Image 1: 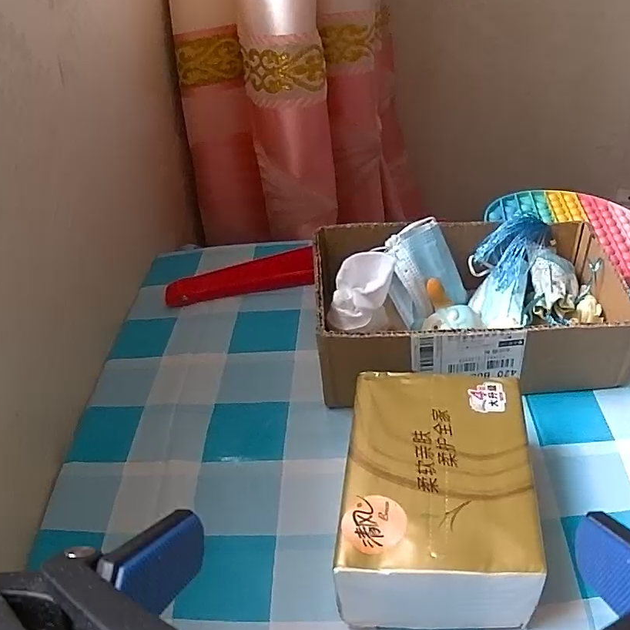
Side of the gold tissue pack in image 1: right.
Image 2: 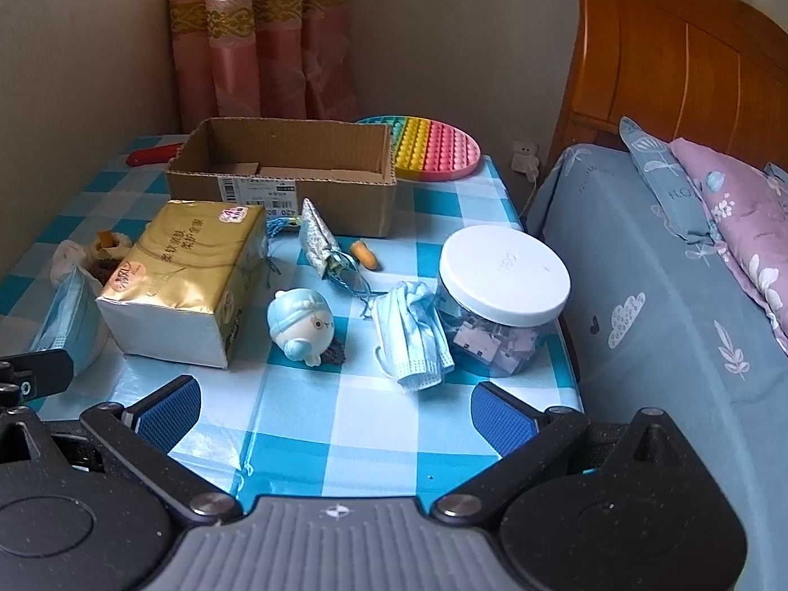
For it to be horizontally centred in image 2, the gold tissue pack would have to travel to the right.
